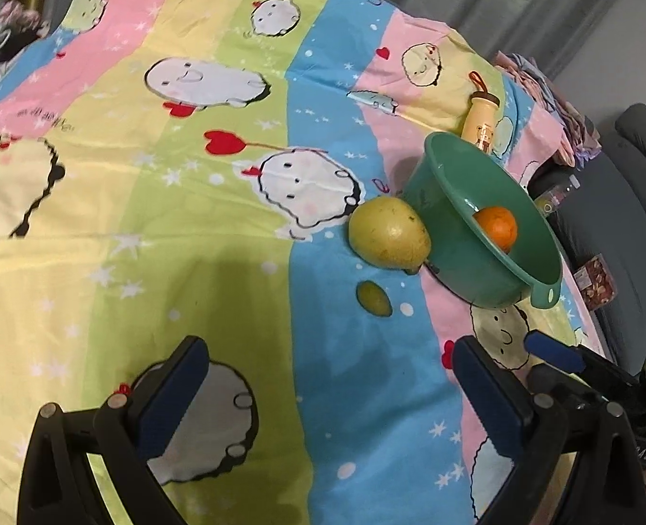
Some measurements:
- depth reading for the point at (258, 235): 8.0 inches
- distance from camera to the cartoon bedsheet at (190, 229): 7.2 inches
- the point at (365, 214) camera depth: 8.2 inches
- closest to lens, the point at (456, 111) or the point at (459, 25): The point at (456, 111)
- nearer to lens (the point at (261, 128) / the point at (562, 155)): The point at (261, 128)
- direct distance the cartoon bedsheet at (190, 229)–the point at (365, 214): 4.9 inches
